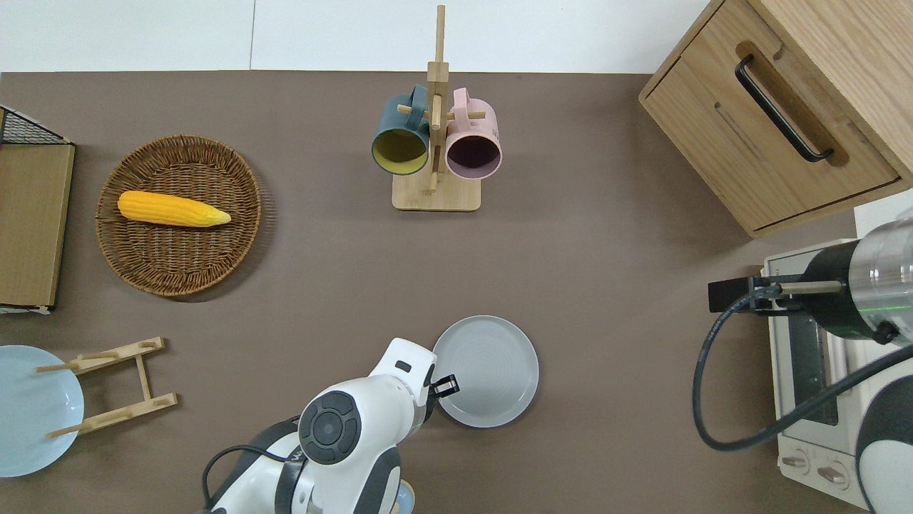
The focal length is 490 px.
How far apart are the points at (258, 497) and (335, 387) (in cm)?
15.0
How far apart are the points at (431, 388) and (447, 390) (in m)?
0.05
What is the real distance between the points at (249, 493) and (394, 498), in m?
0.16
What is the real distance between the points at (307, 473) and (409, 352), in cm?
18.4
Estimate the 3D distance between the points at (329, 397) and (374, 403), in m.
0.05
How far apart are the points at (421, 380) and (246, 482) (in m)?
0.22
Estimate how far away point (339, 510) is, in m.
0.51
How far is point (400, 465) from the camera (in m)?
0.56
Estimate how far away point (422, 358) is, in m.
0.64
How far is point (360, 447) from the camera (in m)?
0.49
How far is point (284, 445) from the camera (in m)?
0.56
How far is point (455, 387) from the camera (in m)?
0.74
